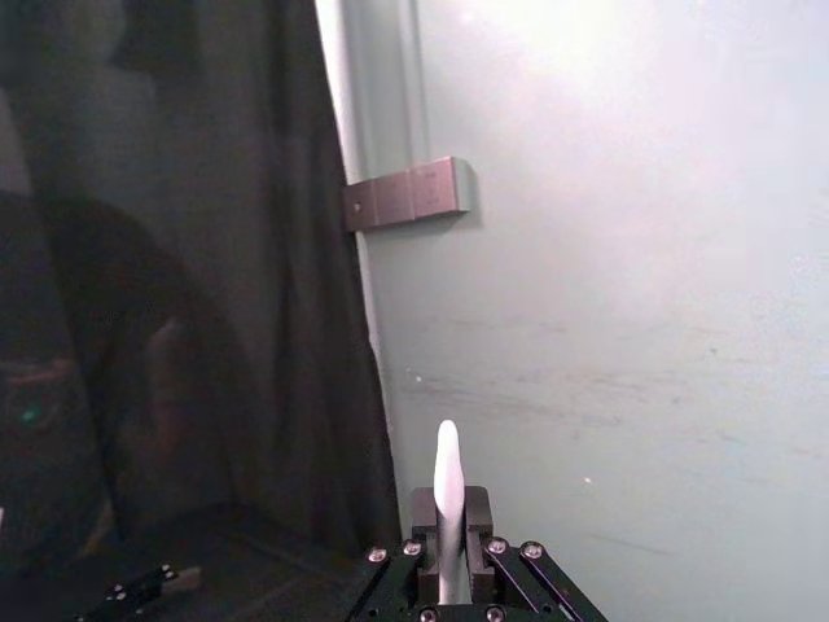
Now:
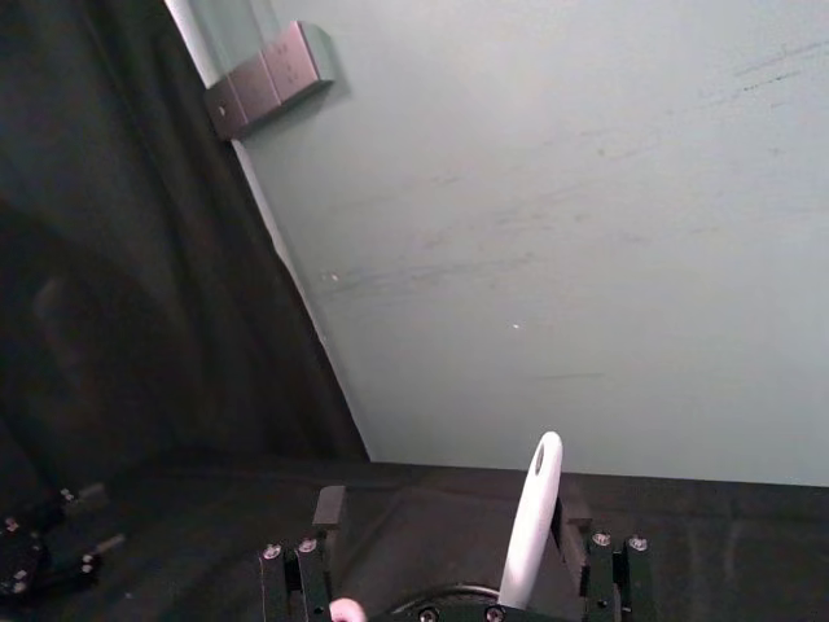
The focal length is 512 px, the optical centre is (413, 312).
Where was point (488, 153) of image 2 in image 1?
[601, 317]
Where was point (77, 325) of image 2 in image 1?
[181, 370]
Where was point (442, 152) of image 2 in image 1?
[555, 302]
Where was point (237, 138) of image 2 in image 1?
[362, 231]
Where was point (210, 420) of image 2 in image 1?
[268, 483]
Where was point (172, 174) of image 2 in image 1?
[298, 252]
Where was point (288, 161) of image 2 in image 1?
[404, 264]
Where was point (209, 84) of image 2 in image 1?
[351, 182]
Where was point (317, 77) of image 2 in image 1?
[456, 206]
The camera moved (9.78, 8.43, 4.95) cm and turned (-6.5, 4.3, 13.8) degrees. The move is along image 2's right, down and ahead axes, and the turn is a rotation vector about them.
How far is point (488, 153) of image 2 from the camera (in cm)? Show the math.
In image 1: (601, 317)
Lens distortion: small
Corrected for the turn = (601, 317) rotated by (6.5, -4.3, -13.8) degrees = (549, 220)
Shift in y = 220 - 153 = 67 px
Pixels from centre = 220 - 312 = -92 px
Depth = (focal length * move down - pixels from centre * move ahead) / shift = (512 * 8.43 - (-92) * 4.95) / 67 = (4316.16 - (-455.4)) / 67 = 4771.56 / 67 = 71.2 cm
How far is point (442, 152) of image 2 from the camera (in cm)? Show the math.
In image 1: (555, 302)
Lens distortion: small
Corrected for the turn = (555, 302) rotated by (6.5, -4.3, -13.8) degrees = (503, 216)
Shift in y = 216 - 152 = 64 px
Pixels from centre = 216 - 312 = -96 px
Depth = (focal length * move down - pixels from centre * move ahead) / shift = (512 * 8.43 - (-96) * 4.95) / 64 = (4316.16 - (-475.2)) / 64 = 4791.36 / 64 = 74.9 cm
